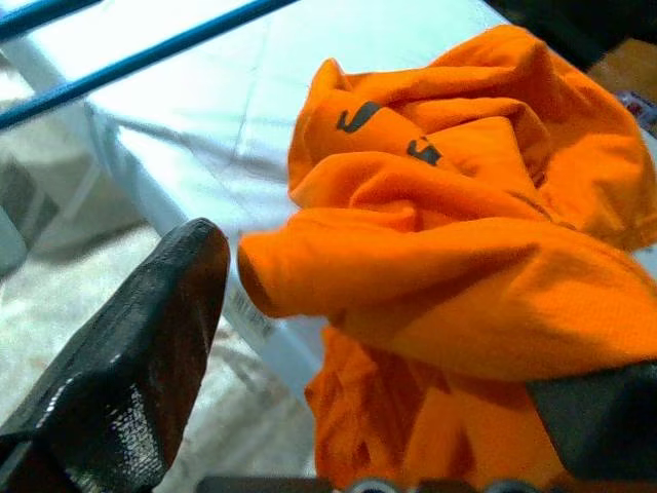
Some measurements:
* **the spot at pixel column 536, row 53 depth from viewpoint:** 20.3 cm
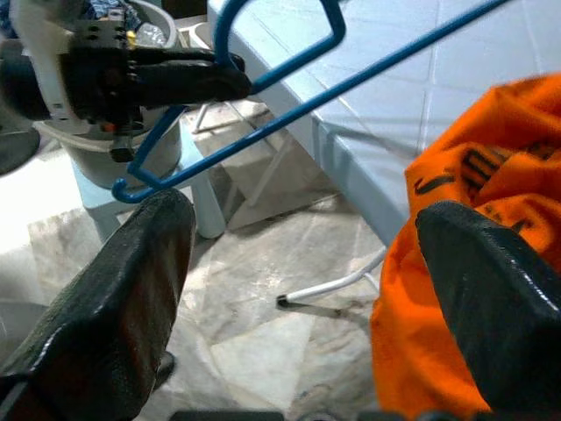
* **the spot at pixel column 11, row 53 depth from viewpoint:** 20.1 cm
